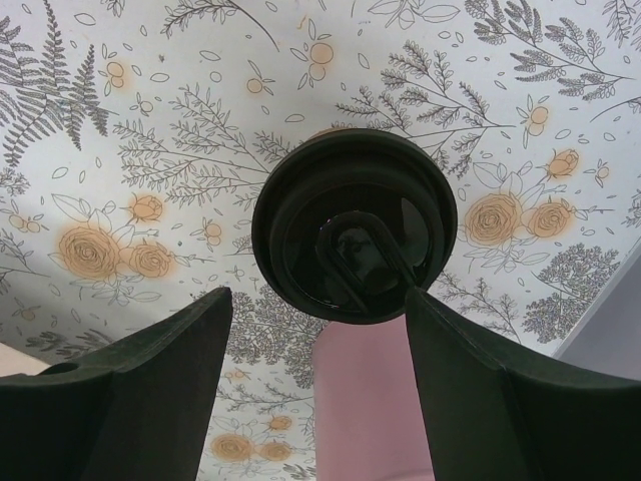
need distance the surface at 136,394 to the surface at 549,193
27.6 centimetres
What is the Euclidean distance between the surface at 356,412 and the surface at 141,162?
19.8 centimetres
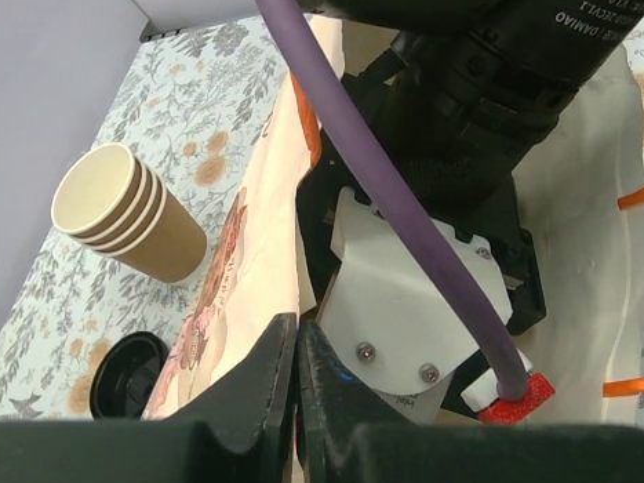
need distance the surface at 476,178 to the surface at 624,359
8.3 centimetres
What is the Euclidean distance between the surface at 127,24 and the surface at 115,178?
47.1 centimetres
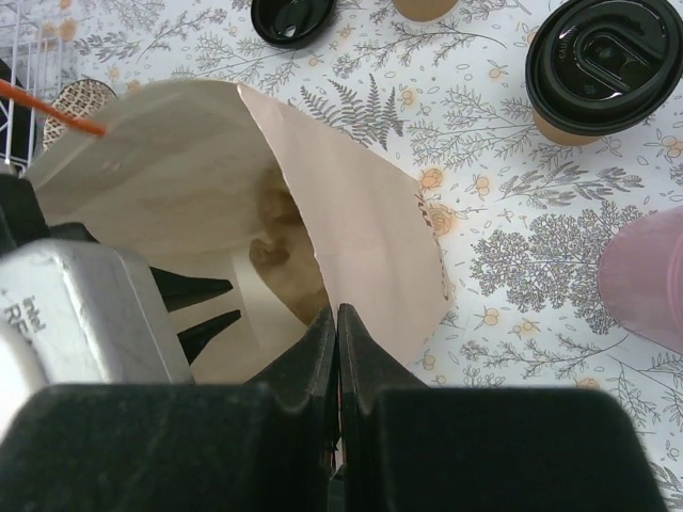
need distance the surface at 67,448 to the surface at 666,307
26.3 centimetres
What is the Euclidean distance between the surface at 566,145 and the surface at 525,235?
7.8 centimetres
